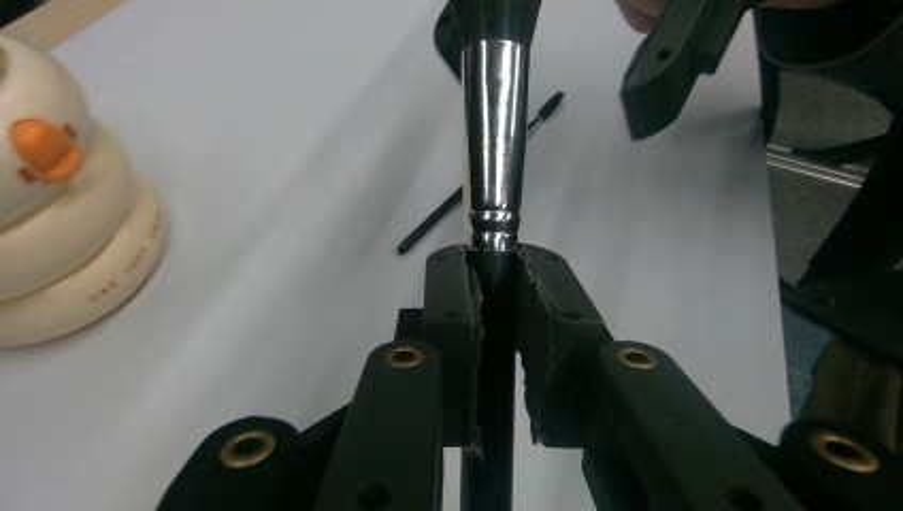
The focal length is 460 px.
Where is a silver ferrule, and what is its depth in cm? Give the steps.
Location: (493, 58)
Opposite edges: (495, 41), (495, 250)
Apparent size = 250 - 41 = 209 px
Actual size ≈ 3.9 cm
Distance = focal length * actual size / apparent size = 460 * 3.9 / 209 = 8.6 cm
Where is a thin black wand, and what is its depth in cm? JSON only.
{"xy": [550, 107], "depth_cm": 31.6}
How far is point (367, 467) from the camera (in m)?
0.05
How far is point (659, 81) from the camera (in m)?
0.15
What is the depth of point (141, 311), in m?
0.22
